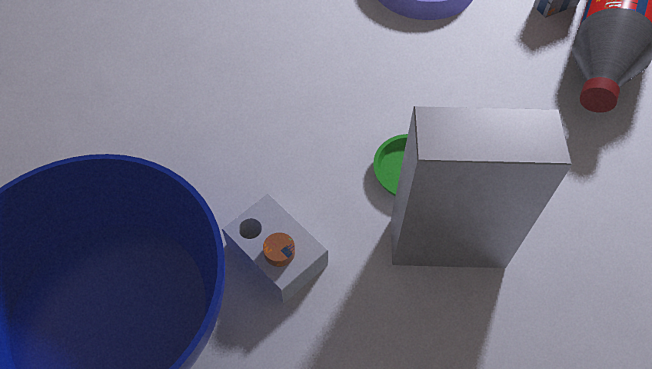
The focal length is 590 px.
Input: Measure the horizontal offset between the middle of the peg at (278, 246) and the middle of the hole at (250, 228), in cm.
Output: around 3 cm
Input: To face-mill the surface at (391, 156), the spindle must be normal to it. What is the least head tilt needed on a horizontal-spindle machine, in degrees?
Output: around 89°
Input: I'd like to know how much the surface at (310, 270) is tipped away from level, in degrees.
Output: around 89°
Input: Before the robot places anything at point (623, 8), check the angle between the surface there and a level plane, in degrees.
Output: around 12°
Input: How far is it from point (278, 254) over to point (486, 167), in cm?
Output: around 16 cm
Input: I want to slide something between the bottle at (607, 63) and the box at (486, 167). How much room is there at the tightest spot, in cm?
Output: around 13 cm
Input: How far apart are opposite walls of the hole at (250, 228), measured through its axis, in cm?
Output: around 2 cm
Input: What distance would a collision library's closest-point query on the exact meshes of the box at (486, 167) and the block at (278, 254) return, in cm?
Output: around 5 cm
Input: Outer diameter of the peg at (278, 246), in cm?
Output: around 2 cm
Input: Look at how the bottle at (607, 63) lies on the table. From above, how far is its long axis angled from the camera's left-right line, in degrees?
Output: around 65°
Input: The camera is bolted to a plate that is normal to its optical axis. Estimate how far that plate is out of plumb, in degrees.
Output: around 58°
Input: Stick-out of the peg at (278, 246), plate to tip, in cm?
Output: around 1 cm
